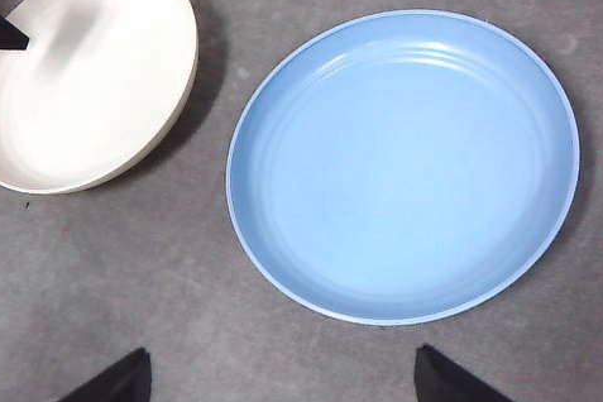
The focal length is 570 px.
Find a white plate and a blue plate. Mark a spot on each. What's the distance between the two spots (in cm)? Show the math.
White plate: pixel (65, 111), depth ≈ 44.5 cm
Blue plate: pixel (402, 164), depth ≈ 34.9 cm
Gap across the image ≈ 24.8 cm
Depth gap = 44.5 − 34.9 = 9.6 cm
Total distance = √(gap across the image² + depth gap²) = √(24.8² + 9.6²) = 26.6 cm
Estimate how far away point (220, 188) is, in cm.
38.6
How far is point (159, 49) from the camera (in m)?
0.44
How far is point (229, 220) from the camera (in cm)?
37.6
